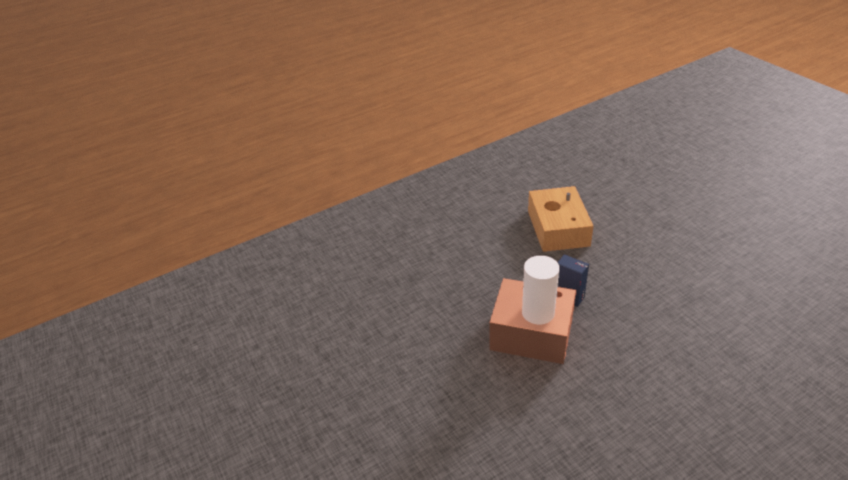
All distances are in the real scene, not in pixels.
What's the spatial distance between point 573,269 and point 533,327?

9 centimeters

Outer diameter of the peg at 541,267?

3 centimeters

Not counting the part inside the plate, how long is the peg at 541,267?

6 centimeters

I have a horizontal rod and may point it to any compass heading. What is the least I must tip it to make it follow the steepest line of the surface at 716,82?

0°

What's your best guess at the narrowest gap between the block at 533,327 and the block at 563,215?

10 centimeters

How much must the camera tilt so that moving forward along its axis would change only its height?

50°

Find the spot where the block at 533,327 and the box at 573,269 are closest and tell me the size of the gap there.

2 centimeters

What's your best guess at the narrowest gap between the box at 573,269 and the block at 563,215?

7 centimeters

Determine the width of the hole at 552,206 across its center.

2 centimeters

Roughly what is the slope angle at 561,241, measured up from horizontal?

90°

